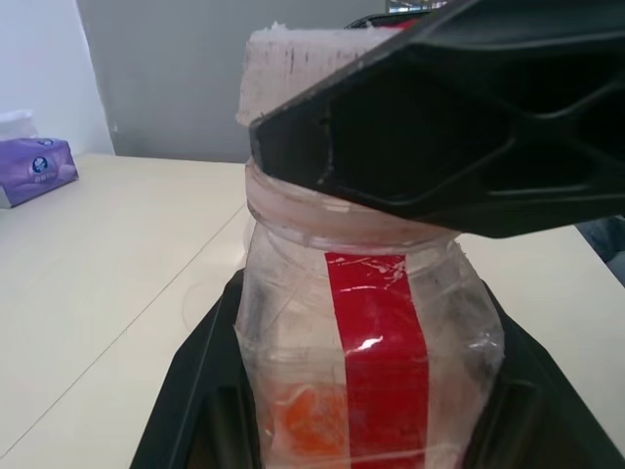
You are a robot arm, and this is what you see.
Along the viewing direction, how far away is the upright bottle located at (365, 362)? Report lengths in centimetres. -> Roughly 5.7 centimetres.
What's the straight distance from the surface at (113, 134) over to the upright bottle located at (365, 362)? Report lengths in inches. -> Roughly 34.4 inches.
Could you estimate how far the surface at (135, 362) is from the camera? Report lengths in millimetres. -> Roughly 267 millimetres.
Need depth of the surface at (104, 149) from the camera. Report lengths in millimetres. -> Roughly 787 millimetres.
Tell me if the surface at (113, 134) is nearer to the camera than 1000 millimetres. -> Yes.
